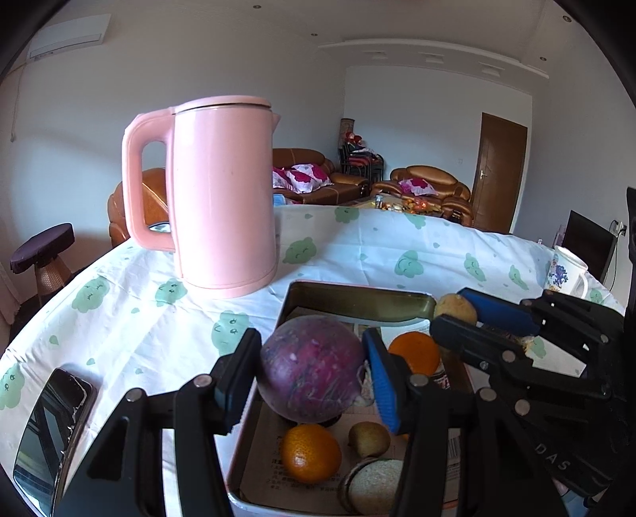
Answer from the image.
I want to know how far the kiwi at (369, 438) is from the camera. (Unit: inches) about 5 inches
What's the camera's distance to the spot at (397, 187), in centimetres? about 317 centimetres
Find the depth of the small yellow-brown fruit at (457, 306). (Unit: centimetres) about 11 centimetres
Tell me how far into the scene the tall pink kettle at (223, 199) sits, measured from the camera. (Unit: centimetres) about 23 centimetres
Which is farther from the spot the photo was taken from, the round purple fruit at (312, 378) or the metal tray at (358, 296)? the metal tray
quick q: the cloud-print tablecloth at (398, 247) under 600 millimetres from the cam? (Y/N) Y
